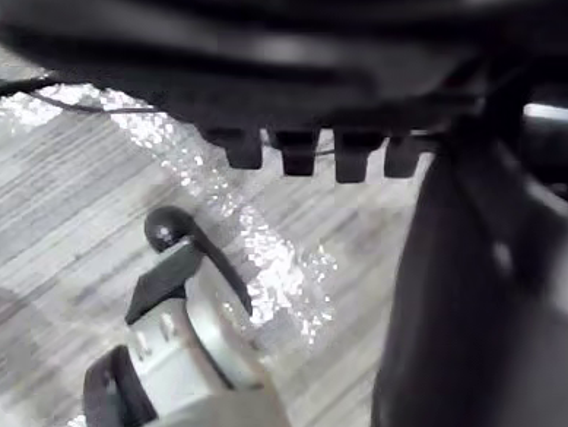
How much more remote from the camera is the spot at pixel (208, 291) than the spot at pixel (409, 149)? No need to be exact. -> 24 centimetres.
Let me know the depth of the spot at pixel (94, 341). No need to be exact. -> The spot at pixel (94, 341) sits about 62 centimetres away.
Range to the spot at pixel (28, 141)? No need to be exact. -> Its depth is about 61 centimetres.
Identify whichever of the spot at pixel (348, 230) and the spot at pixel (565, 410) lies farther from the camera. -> The farther one is the spot at pixel (348, 230).
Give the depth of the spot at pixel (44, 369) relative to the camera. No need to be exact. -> Estimated at 61 centimetres.
